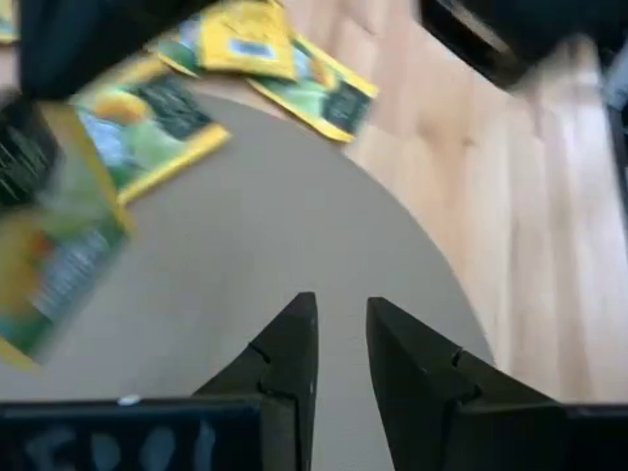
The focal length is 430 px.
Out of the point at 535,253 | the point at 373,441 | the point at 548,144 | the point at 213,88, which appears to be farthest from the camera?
the point at 548,144

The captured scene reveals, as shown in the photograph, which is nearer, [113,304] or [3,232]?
[3,232]

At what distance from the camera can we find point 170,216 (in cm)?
21.6

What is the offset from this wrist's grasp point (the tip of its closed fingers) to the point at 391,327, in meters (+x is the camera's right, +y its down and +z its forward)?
(0.007, -0.001, -0.024)

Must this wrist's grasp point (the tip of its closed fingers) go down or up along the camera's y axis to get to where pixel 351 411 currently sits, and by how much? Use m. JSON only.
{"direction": "down", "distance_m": 0.070}

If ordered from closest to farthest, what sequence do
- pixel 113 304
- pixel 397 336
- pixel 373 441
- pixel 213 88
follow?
pixel 397 336
pixel 113 304
pixel 373 441
pixel 213 88

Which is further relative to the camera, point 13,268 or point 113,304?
point 113,304

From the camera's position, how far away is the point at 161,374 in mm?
186

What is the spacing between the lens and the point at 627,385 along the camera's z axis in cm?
31.0

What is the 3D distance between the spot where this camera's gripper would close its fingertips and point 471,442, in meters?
0.06

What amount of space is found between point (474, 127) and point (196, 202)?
241 mm

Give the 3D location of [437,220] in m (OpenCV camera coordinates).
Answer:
(0.085, -0.010, 0.292)

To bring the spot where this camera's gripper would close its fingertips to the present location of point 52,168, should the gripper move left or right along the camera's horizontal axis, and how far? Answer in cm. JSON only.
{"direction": "left", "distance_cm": 8.2}

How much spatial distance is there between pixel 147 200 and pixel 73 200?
8.7 cm

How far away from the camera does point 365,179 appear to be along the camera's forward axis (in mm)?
279

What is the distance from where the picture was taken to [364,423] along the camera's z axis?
0.22 m

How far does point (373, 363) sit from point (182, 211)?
0.15 m

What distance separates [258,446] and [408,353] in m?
0.04

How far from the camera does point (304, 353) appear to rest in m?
0.07

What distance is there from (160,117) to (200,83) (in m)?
0.04

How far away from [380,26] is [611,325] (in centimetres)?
30.0

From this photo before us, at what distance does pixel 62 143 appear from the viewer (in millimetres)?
119

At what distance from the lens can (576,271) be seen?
33.4 cm

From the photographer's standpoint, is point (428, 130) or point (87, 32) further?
point (428, 130)

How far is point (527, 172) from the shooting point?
357 mm

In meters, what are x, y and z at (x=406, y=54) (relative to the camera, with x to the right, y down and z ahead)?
(0.075, -0.149, 0.349)

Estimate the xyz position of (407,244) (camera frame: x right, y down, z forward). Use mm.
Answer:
(60, 6, 273)
